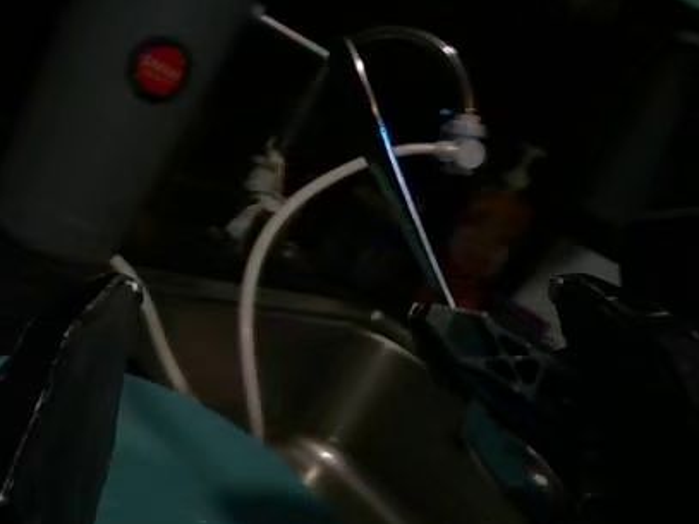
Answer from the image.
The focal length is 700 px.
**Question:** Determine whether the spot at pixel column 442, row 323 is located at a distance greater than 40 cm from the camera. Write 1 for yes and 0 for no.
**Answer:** 0

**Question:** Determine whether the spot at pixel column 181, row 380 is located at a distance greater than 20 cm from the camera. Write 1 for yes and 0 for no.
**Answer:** 1

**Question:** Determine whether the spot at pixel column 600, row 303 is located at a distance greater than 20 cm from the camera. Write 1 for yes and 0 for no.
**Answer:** 0

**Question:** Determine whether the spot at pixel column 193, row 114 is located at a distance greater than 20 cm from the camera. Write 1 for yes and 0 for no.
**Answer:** 1

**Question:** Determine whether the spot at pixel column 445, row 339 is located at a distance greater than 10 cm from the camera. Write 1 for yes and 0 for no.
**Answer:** 1

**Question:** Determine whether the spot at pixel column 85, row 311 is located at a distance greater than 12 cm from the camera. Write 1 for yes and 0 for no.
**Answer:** 0

